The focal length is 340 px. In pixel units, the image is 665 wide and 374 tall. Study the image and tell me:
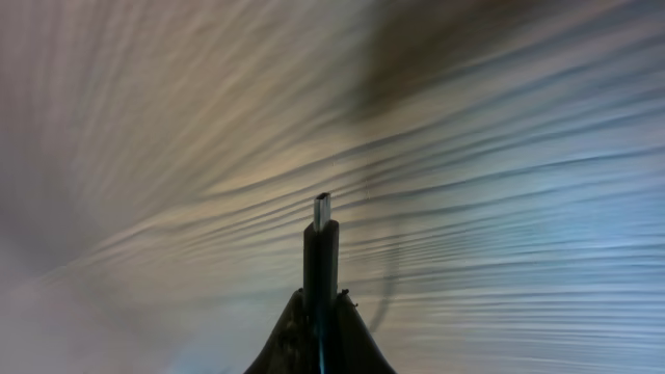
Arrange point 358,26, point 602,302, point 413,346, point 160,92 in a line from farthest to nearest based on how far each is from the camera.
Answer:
point 413,346, point 160,92, point 602,302, point 358,26

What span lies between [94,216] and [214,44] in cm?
19.0

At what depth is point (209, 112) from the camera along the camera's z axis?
138mm

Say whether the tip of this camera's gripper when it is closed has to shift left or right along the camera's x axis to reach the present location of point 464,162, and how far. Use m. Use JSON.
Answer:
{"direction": "right", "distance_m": 0.043}

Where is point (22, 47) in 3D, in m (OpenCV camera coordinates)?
(-0.148, -0.067, 0.162)

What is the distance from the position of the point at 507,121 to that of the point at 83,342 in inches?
25.80

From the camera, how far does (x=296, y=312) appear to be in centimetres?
7.6

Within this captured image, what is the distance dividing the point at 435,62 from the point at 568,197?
0.06 m

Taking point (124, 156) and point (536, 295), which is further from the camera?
point (124, 156)

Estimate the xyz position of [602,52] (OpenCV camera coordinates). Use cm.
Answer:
(6.4, -3.1, 7.8)

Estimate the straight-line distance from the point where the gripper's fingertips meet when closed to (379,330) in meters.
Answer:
0.10

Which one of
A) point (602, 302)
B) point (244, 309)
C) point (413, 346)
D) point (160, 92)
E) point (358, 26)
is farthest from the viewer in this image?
point (244, 309)

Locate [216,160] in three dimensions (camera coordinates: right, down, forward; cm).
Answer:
(-5.1, -1.1, 15.3)

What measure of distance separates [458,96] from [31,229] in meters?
0.38

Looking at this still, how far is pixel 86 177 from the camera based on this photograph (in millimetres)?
210

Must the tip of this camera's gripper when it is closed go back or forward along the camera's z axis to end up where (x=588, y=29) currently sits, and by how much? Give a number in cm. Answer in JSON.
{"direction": "back", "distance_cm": 1.8}

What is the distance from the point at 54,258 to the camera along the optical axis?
0.33m

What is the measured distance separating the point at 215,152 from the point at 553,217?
0.13 meters

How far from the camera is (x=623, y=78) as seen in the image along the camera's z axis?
0.08m

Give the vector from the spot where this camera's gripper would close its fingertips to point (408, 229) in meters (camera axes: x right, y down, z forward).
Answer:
(0.031, -0.018, 0.037)

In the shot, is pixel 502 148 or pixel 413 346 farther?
pixel 413 346

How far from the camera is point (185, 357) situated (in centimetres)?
34.8

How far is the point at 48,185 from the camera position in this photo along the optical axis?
9.41 inches

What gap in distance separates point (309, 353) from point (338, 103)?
78 mm

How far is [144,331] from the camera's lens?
351 millimetres

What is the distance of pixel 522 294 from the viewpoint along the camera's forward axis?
0.13 metres

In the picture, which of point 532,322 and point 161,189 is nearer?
point 532,322
